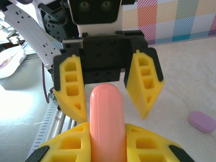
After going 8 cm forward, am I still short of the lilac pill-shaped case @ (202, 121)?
Yes.
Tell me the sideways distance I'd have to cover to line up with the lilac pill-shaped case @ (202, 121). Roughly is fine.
Right by 24 cm.
